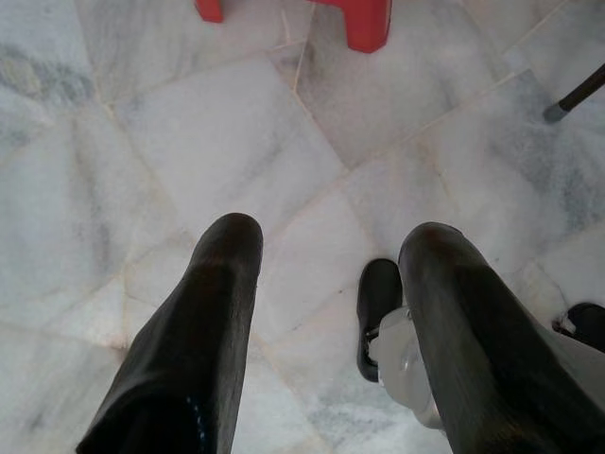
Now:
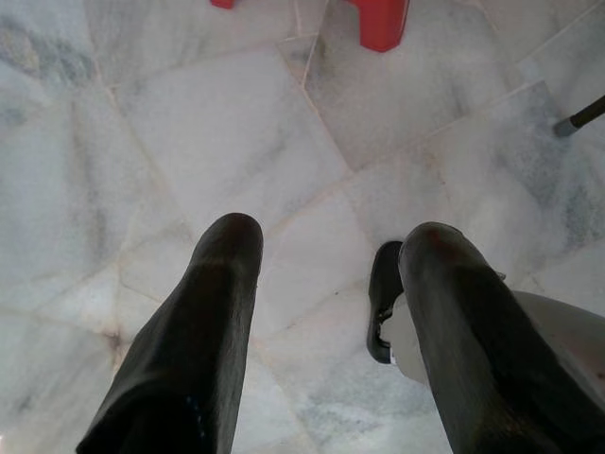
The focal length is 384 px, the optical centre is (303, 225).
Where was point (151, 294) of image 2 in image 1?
[157, 304]
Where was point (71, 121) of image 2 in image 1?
[73, 139]
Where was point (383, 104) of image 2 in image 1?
[374, 102]
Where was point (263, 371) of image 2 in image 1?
[271, 374]
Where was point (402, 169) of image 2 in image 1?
[397, 164]
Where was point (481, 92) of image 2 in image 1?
[469, 84]
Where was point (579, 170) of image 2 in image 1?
[573, 154]
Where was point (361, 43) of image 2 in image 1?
[348, 46]
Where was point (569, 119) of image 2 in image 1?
[558, 104]
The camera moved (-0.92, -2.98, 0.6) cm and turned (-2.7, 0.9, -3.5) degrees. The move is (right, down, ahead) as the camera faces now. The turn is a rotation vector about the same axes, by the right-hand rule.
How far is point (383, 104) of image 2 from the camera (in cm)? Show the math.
Same point in image 1: (374, 102)
Lens distortion: small
Without the rotation = (374, 102) rotated by (2.7, -0.9, 3.5) degrees = (377, 87)
Parallax in y = 87 - 104 = -17 px
Pixels from centre = 87 - 225 = -138 px
Depth = (focal length * move down - pixels from centre * move ahead) / parallax = (384 * (-2.98) - (-138) * 0.6) / (-17) = (-1144.32 - (-82.8)) / (-17) = -1061.52 / (-17) = 62.4 cm
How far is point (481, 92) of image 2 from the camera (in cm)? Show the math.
Same point in image 1: (469, 84)
Lens distortion: small
Without the rotation = (469, 84) rotated by (2.7, -0.9, 3.5) degrees = (474, 75)
Parallax in y = 75 - 92 = -17 px
Pixels from centre = 75 - 225 = -150 px
Depth = (focal length * move down - pixels from centre * move ahead) / parallax = (384 * (-2.98) - (-150) * 0.6) / (-17) = (-1144.32 - (-90)) / (-17) = -1054.32 / (-17) = 62.0 cm
